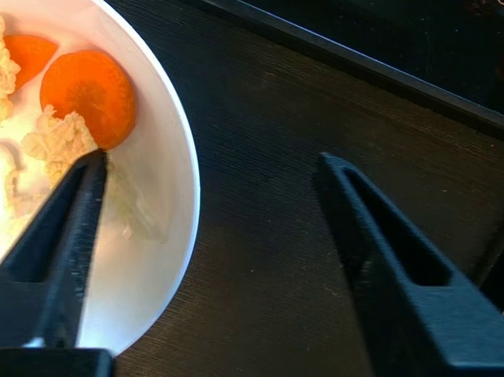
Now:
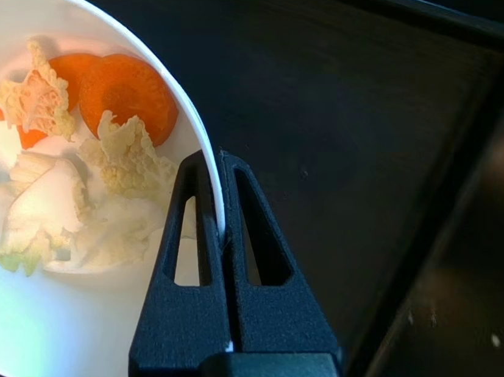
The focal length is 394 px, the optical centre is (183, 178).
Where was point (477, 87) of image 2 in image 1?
out of view
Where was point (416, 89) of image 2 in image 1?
[444, 198]
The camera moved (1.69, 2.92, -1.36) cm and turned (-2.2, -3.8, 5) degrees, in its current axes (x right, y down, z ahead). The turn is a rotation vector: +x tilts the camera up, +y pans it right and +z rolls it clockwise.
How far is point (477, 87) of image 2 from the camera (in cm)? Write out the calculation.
Same point in image 1: out of view, so can't triangulate
Estimated depth: about 15.9 cm
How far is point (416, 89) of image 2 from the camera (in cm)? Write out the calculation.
Same point in image 1: (444, 198)
Lens distortion: small
Corrected for the turn = (444, 198) rotated by (2.2, 3.8, -5) degrees = (483, 158)
Disparity in y = 158 - 89 = 69 px
Pixels from centre = 158 - 178 = -20 px
Depth = (focal length * move down - pixels from centre * move ahead) / disparity = (394 * 2.92 - (-20) * (-1.36)) / 69 = (1150.48 - 27.2) / 69 = 1123.28 / 69 = 16.3 cm
